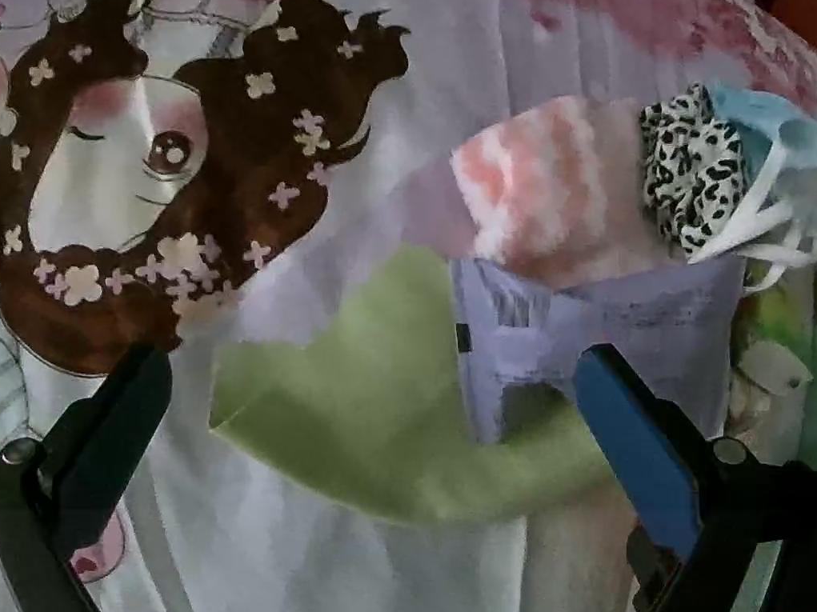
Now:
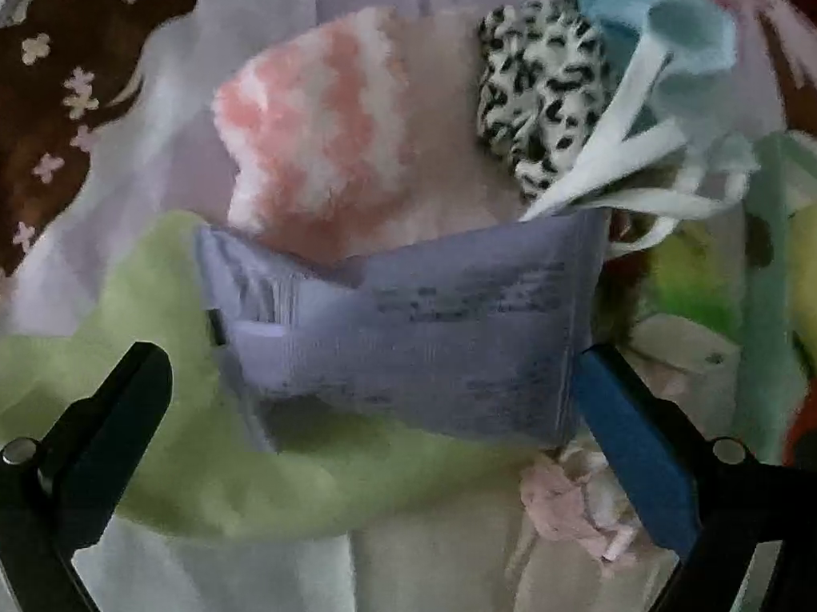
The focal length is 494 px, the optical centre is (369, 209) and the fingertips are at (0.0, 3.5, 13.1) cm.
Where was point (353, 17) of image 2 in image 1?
[559, 102]
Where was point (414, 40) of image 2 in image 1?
[604, 126]
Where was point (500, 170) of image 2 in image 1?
[656, 229]
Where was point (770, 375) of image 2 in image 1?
out of view
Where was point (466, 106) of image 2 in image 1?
[635, 180]
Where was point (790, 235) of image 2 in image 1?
out of view
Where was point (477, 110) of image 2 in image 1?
[644, 184]
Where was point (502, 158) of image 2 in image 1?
[659, 220]
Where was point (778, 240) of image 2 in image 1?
out of view
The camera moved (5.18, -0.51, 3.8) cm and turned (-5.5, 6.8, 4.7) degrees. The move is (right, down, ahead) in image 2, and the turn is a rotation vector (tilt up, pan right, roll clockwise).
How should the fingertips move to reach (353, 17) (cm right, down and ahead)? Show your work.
In image 1: (559, 102)
Lens distortion: too large to triangulate
Depth by eye: about 13.7 cm
Right of the camera: about -0.5 cm
Down from the camera: about -5.6 cm
Offset = (right, down, depth) - fingertips = (-0.5, -5.6, 13.7) - (0.0, 3.5, 13.1) = (-0.5, -9.1, 0.6) cm
Would closing now pinch that exact spot? no
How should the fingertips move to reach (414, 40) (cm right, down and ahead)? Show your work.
In image 1: (604, 126)
Lens distortion: too large to triangulate
Depth by eye: about 13.8 cm
Right of the camera: about 1.3 cm
Down from the camera: about -4.9 cm
Offset = (right, down, depth) - fingertips = (1.3, -4.9, 13.8) - (0.0, 3.5, 13.1) = (1.3, -8.4, 0.7) cm
Would closing now pinch that exact spot? no
